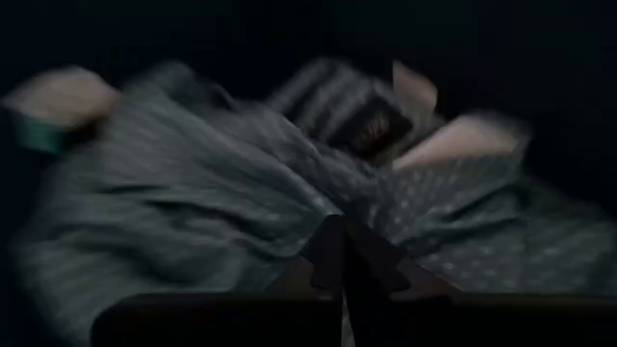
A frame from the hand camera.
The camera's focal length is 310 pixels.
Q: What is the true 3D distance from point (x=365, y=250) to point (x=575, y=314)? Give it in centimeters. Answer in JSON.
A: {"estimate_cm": 4.6}
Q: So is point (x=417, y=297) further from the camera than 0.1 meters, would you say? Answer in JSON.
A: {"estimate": false}
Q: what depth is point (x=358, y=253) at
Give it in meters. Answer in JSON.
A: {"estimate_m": 0.078}
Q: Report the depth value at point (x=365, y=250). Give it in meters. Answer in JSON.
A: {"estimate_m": 0.077}
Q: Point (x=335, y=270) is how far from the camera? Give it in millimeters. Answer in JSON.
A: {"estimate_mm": 67}
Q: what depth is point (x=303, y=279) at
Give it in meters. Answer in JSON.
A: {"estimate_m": 0.063}
